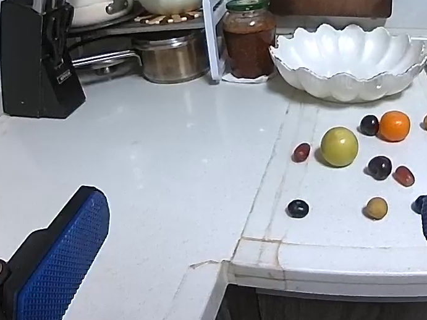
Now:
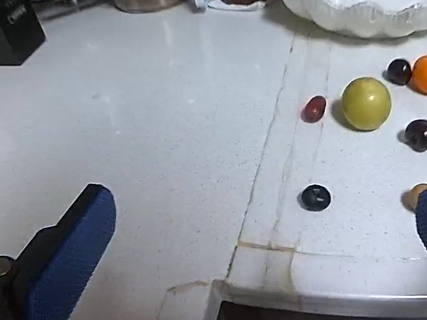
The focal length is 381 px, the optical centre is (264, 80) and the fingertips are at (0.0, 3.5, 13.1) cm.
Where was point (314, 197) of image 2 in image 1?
[296, 207]
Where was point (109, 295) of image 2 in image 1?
[144, 272]
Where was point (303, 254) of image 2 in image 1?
[287, 244]
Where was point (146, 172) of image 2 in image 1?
[170, 191]
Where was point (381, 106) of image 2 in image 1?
[350, 148]
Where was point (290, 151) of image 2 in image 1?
[282, 179]
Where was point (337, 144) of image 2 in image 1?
[317, 175]
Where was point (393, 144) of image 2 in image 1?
[360, 175]
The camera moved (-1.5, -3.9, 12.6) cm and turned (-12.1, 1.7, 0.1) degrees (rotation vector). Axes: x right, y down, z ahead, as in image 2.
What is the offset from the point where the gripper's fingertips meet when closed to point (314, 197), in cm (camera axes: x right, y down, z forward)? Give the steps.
Match in image 1: (296, 207)
Lens distortion: small
Corrected for the turn = (296, 207) rotated by (12.1, -1.7, -0.1) degrees = (284, 122)
Disparity in y = 122 − 197 = -75 px
Pixels from centre = 122 − 80 = 42 px
Depth = (focal length × move down − pixels from centre × move ahead) ÷ disparity = (381 × (-3.9) − 42 × 12.6) ÷ (-75) = (-1485.9 − 529.2) ÷ (-75) = -2015.1 ÷ (-75) = 26.9 cm
Right of the camera ≈ 3.7 cm
Down from the camera ≈ 8.6 cm
Offset = (right, down, depth) − fingertips = (3.7, 8.6, 26.9) − (0.0, 3.5, 13.1) = (3.7, 5.1, 13.8) cm
Is that point where the fingertips would close? no
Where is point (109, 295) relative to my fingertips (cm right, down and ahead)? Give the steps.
Match in image 1: (144, 272)
Lens distortion: too large to triangulate
Estimated depth ≈ 22.0 cm
Right of the camera ≈ -10.8 cm
Down from the camera ≈ 15.1 cm
Offset = (right, down, depth) − fingertips = (-10.8, 15.1, 22.0) − (0.0, 3.5, 13.1) = (-10.8, 11.6, 8.9) cm
Is that point where the fingertips would close? no
